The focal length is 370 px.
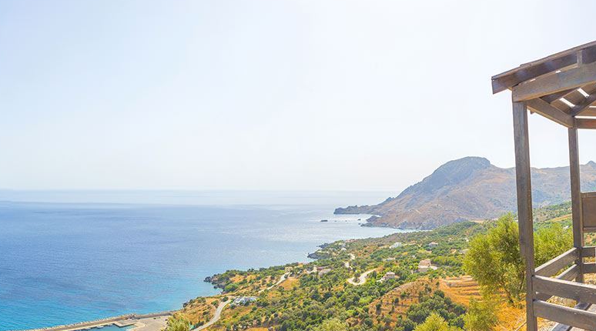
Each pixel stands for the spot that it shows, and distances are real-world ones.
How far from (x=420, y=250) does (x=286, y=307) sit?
37588 millimetres

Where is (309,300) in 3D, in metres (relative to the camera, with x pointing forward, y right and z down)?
(44.05, 1.22, 16.40)

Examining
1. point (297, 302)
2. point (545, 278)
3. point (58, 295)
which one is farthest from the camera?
point (58, 295)

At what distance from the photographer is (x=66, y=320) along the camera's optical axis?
5089 centimetres

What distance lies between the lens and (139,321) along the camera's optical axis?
50076 mm

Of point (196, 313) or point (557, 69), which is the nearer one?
point (557, 69)

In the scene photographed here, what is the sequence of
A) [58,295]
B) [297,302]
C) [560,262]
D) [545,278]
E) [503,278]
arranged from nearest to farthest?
1. [545,278]
2. [560,262]
3. [503,278]
4. [297,302]
5. [58,295]

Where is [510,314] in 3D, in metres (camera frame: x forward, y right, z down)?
(13.38, 7.39, 5.25)

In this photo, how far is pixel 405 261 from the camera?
59.3m

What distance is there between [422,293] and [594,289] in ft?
101

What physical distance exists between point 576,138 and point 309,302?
41102 millimetres

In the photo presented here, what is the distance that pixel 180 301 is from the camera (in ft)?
203

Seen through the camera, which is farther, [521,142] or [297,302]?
[297,302]

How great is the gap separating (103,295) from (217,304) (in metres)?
25.4

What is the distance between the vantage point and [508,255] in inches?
574

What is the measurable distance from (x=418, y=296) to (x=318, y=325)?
357 inches

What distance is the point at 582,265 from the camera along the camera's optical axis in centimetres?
577

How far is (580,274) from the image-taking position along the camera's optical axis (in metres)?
5.86

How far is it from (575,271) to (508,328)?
21.3 feet

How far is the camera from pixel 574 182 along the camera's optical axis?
5.82 m

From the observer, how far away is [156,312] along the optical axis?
54.9 metres

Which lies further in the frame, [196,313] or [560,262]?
[196,313]

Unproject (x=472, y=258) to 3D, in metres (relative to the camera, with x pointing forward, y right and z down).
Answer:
(15.25, 6.89, 3.74)
